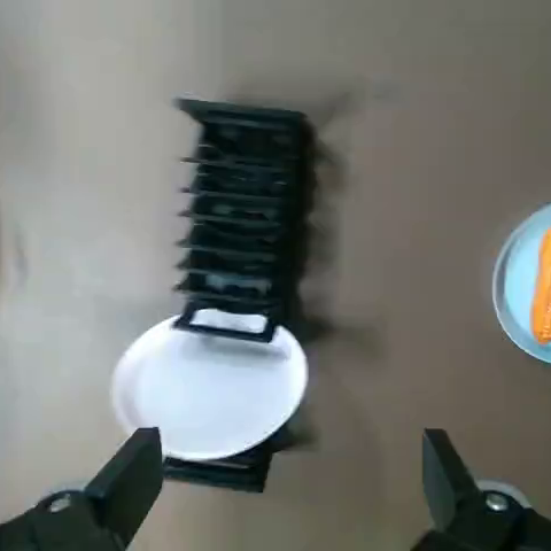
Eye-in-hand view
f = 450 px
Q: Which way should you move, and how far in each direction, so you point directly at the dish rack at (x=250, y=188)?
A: Relative to where the gripper currently aims, the dish rack at (x=250, y=188) lies 6.4 centimeters to the left and 11.0 centimeters up.
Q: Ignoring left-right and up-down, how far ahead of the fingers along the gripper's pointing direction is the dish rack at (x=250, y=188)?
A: The remaining forward travel before the fingers are even with the dish rack at (x=250, y=188) is 32.0 centimeters.
